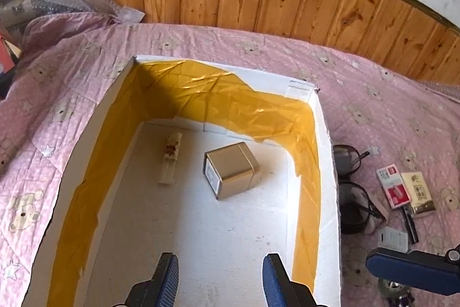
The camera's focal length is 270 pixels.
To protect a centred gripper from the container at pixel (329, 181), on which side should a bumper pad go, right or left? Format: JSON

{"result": "right"}

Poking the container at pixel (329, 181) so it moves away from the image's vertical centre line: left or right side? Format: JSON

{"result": "left"}

